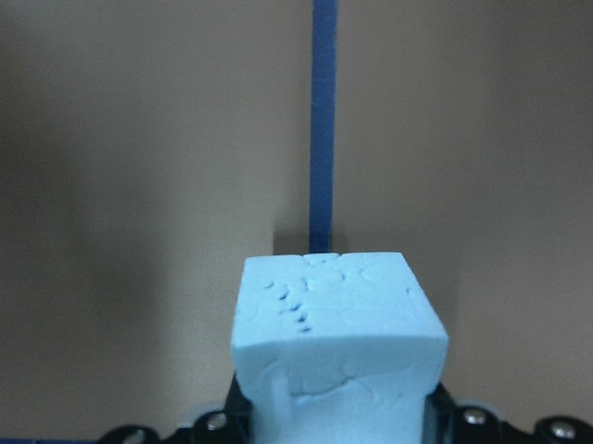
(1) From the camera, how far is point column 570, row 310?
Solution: Its depth is about 18.5 cm.
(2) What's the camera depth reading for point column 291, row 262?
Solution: Somewhere near 17.1 cm.
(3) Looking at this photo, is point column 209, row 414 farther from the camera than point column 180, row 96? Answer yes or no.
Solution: no
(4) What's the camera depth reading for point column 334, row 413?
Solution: Point column 334, row 413 sits about 12.5 cm away.
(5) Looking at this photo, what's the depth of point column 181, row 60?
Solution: Close to 17.0 cm.
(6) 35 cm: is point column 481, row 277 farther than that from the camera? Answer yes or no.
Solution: no
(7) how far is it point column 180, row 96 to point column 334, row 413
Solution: 13.0 cm or so.
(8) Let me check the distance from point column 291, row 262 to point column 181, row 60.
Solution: The distance is about 9.1 cm.
